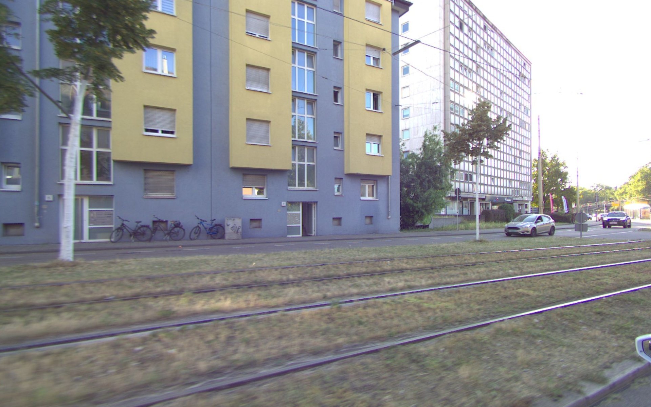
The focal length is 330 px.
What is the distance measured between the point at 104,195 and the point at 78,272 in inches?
384

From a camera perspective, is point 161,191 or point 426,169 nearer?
point 161,191

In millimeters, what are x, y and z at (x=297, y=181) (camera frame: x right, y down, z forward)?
(-1642, -1260, 19918)

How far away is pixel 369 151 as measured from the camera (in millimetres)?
21864

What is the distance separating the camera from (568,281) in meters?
6.30

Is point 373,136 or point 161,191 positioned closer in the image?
point 161,191

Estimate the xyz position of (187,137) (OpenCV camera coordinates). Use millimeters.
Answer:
(-6684, -3064, 16270)

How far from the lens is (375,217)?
22483 millimetres

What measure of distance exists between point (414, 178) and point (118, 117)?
19.2 m

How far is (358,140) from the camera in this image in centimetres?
2124

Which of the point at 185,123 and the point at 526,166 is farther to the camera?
the point at 526,166

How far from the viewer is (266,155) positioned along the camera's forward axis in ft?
59.7

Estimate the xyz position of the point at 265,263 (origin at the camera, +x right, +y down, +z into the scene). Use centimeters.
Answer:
(-149, 143, 824)

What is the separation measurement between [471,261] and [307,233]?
13.5m

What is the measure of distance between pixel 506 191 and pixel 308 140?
52687 mm

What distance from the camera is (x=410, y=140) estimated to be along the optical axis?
46952 mm

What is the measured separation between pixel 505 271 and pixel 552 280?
3.09 feet

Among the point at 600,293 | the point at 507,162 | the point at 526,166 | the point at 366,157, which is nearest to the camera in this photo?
the point at 600,293

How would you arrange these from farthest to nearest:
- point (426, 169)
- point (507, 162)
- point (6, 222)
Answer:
point (507, 162) > point (426, 169) > point (6, 222)

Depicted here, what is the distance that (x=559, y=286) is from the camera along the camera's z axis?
586 cm

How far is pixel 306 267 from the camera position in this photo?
24.8ft

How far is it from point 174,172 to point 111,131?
306cm

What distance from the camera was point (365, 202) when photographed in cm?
2210
